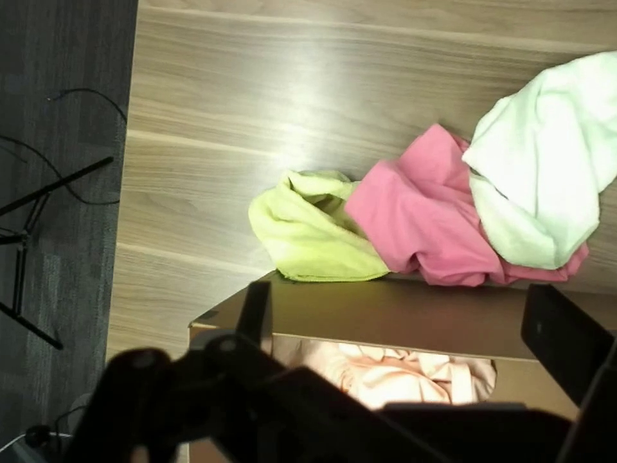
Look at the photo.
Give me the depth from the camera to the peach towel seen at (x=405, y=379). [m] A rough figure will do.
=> Looks like 0.57 m.
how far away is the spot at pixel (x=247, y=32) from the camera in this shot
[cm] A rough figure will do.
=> It's roughly 63 cm from the lens.
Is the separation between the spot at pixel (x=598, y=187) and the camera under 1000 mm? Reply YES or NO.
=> YES
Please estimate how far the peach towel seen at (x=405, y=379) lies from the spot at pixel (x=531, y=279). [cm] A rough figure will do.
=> About 19 cm.
